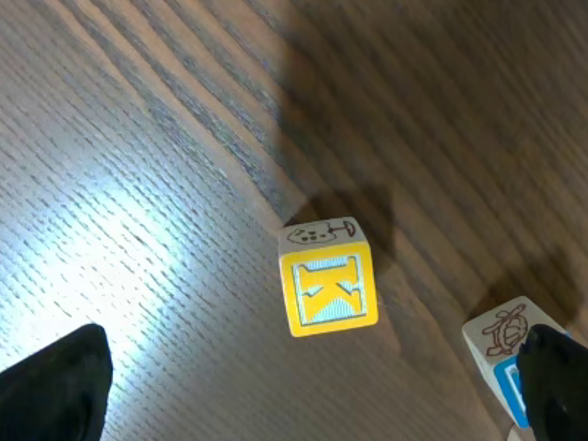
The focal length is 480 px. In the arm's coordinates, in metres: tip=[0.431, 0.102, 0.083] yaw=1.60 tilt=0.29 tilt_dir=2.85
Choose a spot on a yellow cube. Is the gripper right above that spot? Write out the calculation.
Yellow cube: at (326, 262)
Where the gripper would land: (290, 257)
Gap right in the picture ≈ 0.012 m
Gap up in the picture ≈ -0.001 m
Picture right, in the arm's axes = (cos(yaw), sin(yaw)) = (cos(1.60), sin(1.60)) = (-0.029, 1.000)
Picture up, in the arm's axes = (-sin(yaw), cos(yaw)) = (-1.000, -0.029)
Move = gap right × picture right + gap up × picture up = 0.012 × (-0.029, 1.000) + (-0.001) × (-1.000, -0.029) = (0.001, 0.012) m
New position = tip + move = (0.431, 0.102) + (0.001, 0.012) = (0.432, 0.114) m
Distance to move = √(0.001² + 0.012²) = 0.012 m
Lined up (within 0.02 m)? 0.012 < 0.02, so yes
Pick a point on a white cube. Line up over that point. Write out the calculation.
White cube: at (494, 331)
Where the gripper would land: (290, 257)
Gap right in the picture ≈ 0.080 m
Gap up in the picture ≈ -0.036 m
Picture right, in the arm's axes = (cos(yaw), sin(yaw)) = (cos(1.60), sin(1.60)) = (-0.029, 1.000)
Picture up, in the arm's axes = (-sin(yaw), cos(yaw)) = (-1.000, -0.029)
Move = gap right × picture right + gap up × picture up = 0.080 × (-0.029, 1.000) + (-0.036) × (-1.000, -0.029) = (0.034, 0.081) m
New position = tip + move = (0.431, 0.102) + (0.034, 0.081) = (0.465, 0.183) m
Distance to move = √(0.034² + 0.081²) = 0.088 m
Lined up before the move (within 0.02 m)? 0.088 ≥ 0.02, so no
